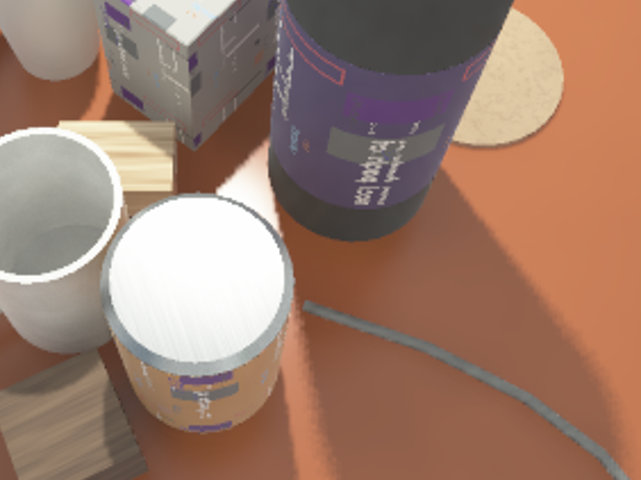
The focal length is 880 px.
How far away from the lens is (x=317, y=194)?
426mm

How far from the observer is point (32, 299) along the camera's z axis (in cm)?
35.4

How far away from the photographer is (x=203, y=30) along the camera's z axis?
0.390m

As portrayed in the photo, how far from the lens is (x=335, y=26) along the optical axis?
12.17 inches

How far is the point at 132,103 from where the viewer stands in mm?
480

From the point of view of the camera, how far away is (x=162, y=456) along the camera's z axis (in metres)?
0.413

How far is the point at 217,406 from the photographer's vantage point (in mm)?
369
